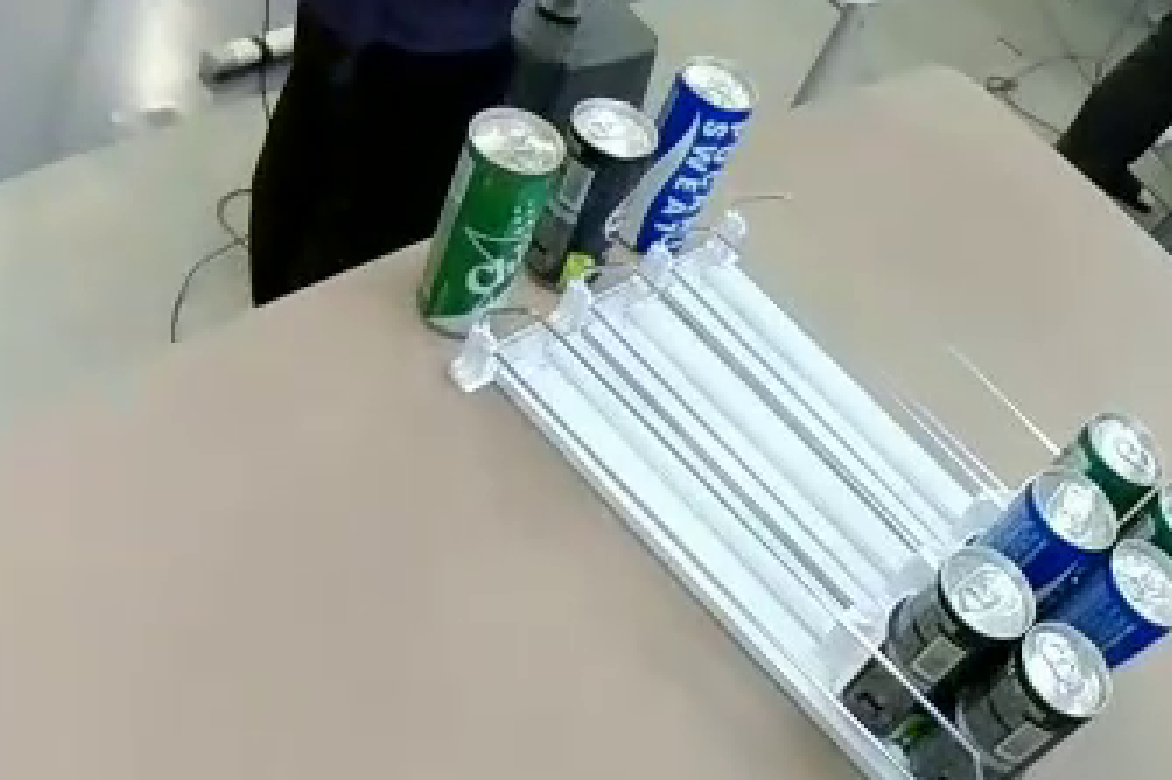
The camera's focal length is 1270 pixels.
1. Which side of the blue can at (708, 106) would I tap, right or left as seen in the image, to move it farther from the green can at (512, 159)?
Left
2. If the photo were rotated 90 degrees clockwise, which would be further left: the Pepsi can at (1128, 599) or the green can at (512, 159)?
The Pepsi can
3. To line the green can at (512, 159) up horizontally with the Pepsi can at (1128, 599) in the image, which way should it not slide, left or right?
Left
4. If the image were flipped vertically, which would be further left, the Pepsi can at (1128, 599) or the blue can at (708, 106)?
The blue can
